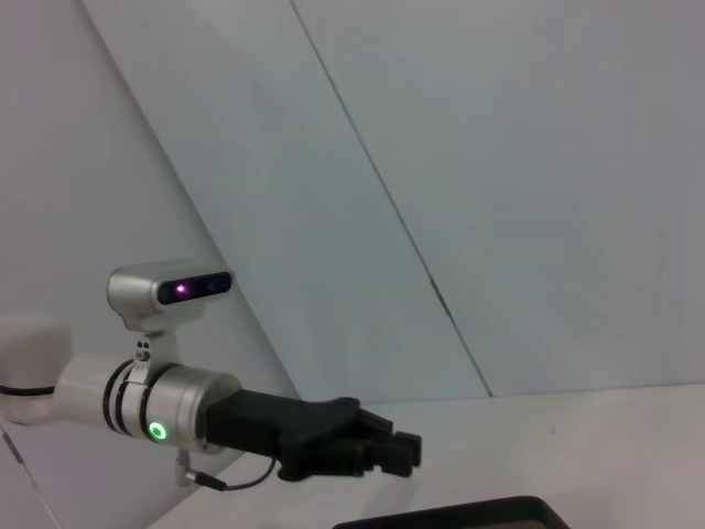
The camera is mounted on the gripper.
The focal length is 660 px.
[request] What's the camera's distance to the surface at <177, 230>?
[reply] 105.1 centimeters
[request] What distance separates the surface at <183, 249> from the camera?
[reply] 105.3 centimeters
[request] how far apart the surface at <301, 92> and the surface at <418, 363>
[reply] 35.6 centimeters
